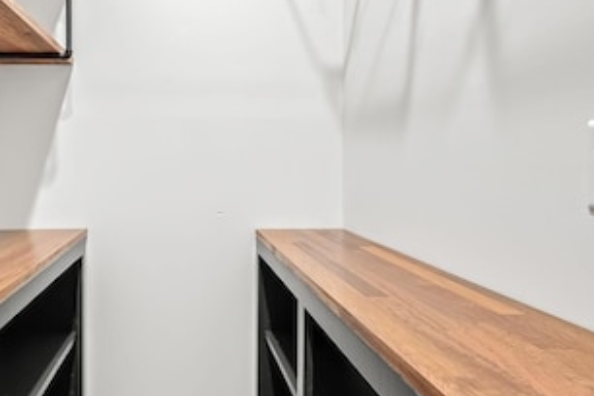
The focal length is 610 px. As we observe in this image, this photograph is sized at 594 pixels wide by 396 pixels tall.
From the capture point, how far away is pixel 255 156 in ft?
6.63

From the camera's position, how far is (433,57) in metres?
1.35

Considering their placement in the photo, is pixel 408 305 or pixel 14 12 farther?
pixel 14 12

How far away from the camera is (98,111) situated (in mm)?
1913

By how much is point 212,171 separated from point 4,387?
914 mm

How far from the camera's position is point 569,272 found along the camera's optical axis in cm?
92

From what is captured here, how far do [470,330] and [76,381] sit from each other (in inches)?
55.8

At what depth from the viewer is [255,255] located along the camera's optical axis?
2035 mm

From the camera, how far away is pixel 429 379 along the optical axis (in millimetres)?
641

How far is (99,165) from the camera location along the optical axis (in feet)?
6.31

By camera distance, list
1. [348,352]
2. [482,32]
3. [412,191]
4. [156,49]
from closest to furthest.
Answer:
[348,352]
[482,32]
[412,191]
[156,49]

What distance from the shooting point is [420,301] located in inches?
39.5

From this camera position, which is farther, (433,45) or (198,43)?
(198,43)

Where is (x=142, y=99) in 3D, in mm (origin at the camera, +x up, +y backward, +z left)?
(320, -1940, 506)

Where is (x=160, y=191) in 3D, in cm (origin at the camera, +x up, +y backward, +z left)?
(2, -197, 45)

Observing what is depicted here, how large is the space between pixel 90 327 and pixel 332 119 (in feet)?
3.46

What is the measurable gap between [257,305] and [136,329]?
16.0 inches

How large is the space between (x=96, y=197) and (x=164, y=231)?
0.25 meters

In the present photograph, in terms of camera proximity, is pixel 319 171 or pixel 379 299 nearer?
pixel 379 299

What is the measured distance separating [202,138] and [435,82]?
0.87 m

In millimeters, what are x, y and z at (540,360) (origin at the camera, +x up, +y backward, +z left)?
(-174, -735, -256)

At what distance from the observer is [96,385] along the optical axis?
6.49ft

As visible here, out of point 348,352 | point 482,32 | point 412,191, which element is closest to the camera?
point 348,352
